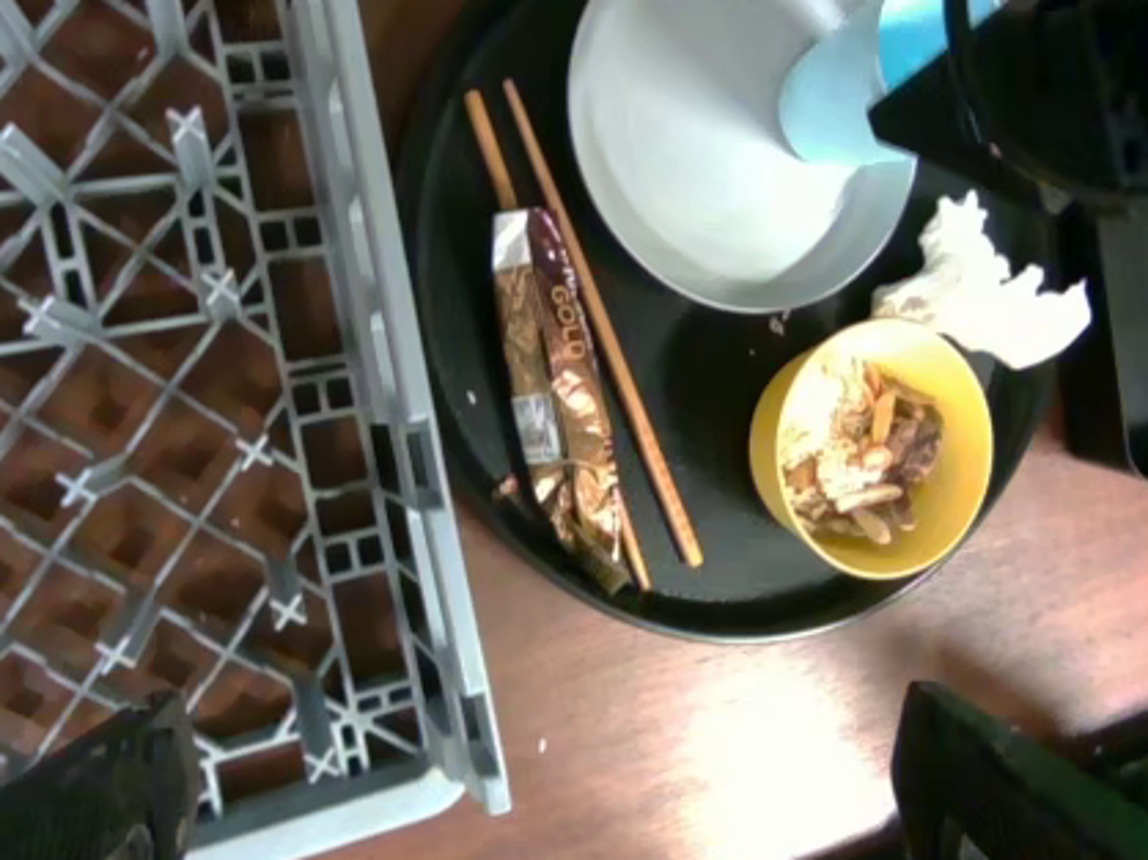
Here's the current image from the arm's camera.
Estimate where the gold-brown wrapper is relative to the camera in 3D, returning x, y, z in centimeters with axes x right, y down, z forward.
(0.3, -0.3, 38.7)

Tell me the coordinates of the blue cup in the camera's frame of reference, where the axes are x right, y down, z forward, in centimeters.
(13.4, -15.0, 35.3)

